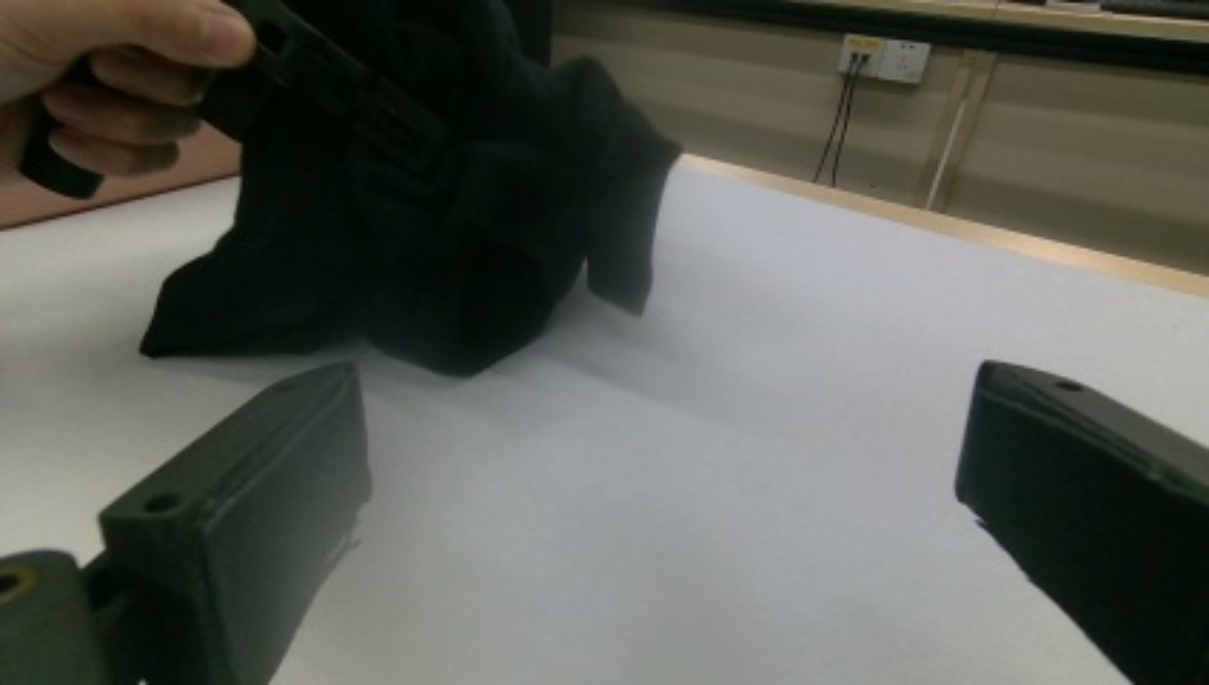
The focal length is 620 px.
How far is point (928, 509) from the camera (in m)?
0.203
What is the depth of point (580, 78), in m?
0.240
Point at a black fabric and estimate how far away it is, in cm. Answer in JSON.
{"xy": [426, 261], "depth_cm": 23.8}
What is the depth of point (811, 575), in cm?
17.9
